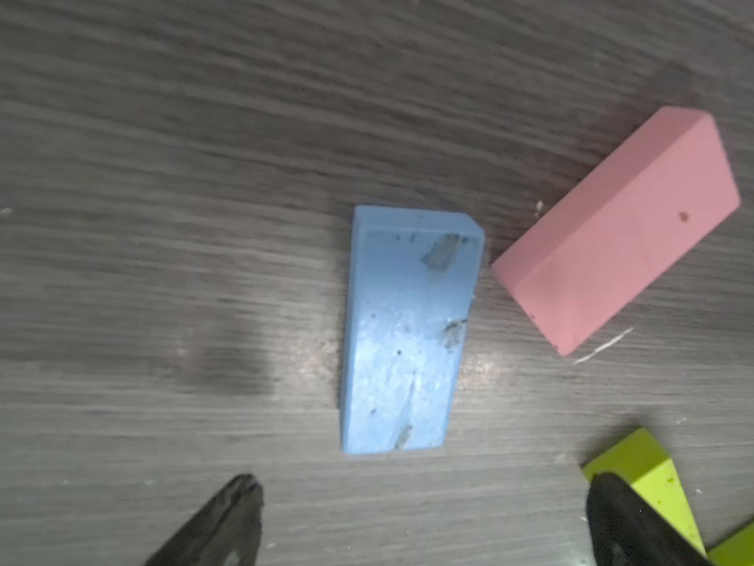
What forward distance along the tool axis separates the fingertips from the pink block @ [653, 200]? 0.027 m forward.
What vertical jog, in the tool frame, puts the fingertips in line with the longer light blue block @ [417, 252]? 0.053 m up.
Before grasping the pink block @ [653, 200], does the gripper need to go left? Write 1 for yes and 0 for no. 0
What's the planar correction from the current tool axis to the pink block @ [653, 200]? 0.054 m right, then 0.060 m up.
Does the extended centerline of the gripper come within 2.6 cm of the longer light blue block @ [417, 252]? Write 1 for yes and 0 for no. 0
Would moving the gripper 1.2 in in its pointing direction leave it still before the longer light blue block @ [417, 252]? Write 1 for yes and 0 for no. 0
